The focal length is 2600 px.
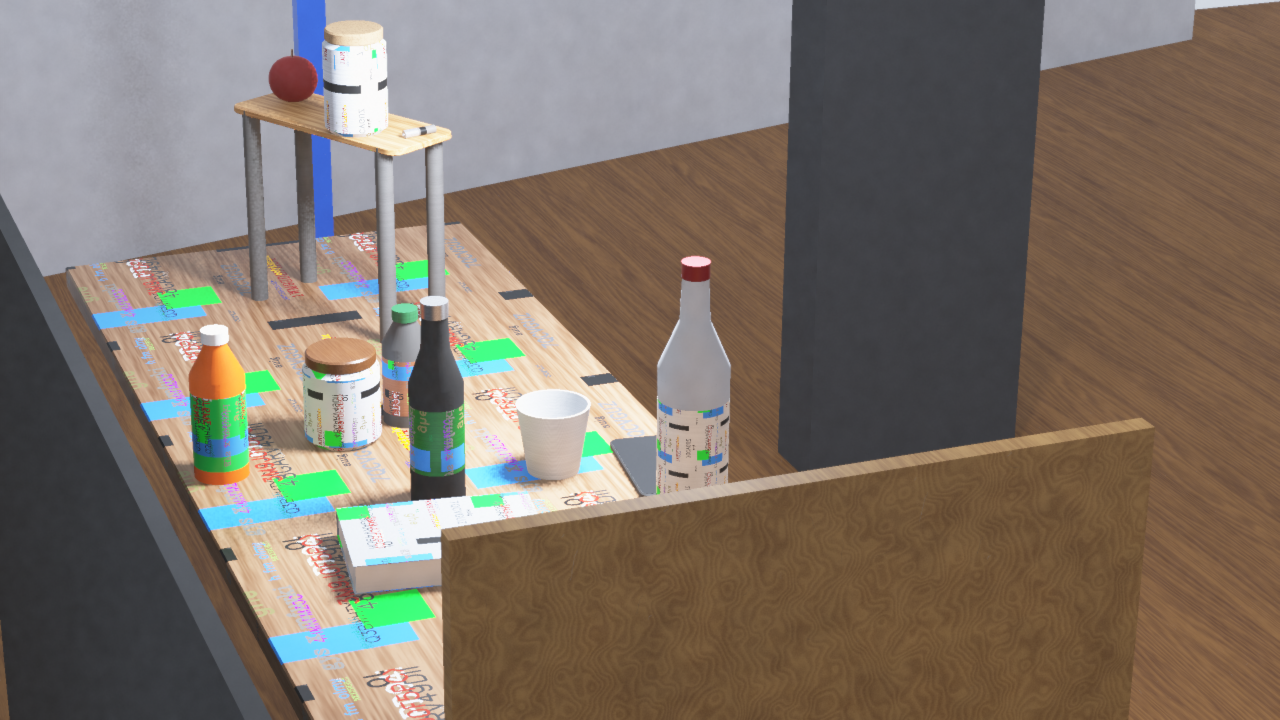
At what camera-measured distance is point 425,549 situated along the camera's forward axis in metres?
2.654

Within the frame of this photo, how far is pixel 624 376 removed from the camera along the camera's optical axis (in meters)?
5.503

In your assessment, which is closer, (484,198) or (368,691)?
(368,691)

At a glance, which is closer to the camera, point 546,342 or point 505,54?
point 546,342

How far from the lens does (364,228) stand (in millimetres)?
6364

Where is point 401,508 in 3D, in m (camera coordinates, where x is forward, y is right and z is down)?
(2.743, -0.252, 0.157)

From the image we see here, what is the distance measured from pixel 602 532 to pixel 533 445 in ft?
3.271

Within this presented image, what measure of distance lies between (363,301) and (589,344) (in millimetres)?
2285

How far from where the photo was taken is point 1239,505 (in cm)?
493.9

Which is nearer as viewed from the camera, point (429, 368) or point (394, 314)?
point (429, 368)

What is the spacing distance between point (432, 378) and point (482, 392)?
0.359m

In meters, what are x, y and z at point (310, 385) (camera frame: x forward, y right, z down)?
(2.934, -0.372, 0.029)

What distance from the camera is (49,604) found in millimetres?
3102

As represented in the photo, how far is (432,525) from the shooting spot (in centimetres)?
270.6

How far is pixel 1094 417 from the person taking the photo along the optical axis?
5.323 m

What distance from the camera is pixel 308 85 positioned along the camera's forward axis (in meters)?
3.310

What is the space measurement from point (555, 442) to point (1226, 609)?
2.047 m
